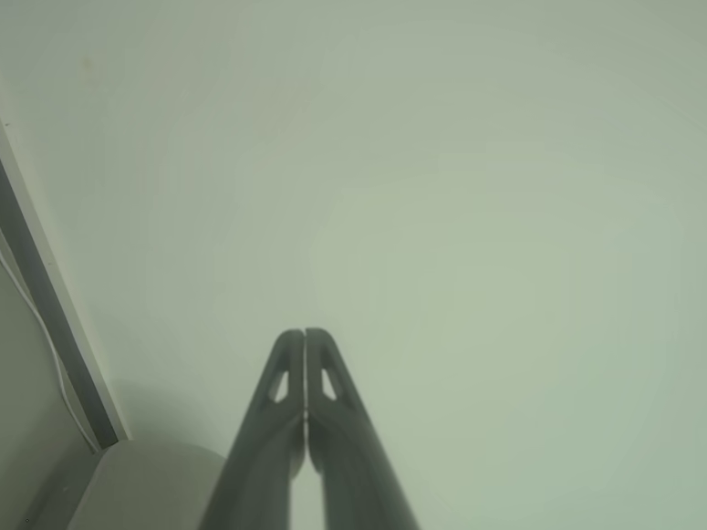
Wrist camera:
Looking through the camera, the point at (x=363, y=348) is about 76.8 centimetres away.
The distance from the camera to the point at (x=63, y=248) is 67.6 centimetres.
Of the pair the point at (x=477, y=391) and the point at (x=165, y=61), the one farther out is the point at (x=477, y=391).
Looking at the point at (x=661, y=410) and the point at (x=528, y=44), the one further back is the point at (x=661, y=410).
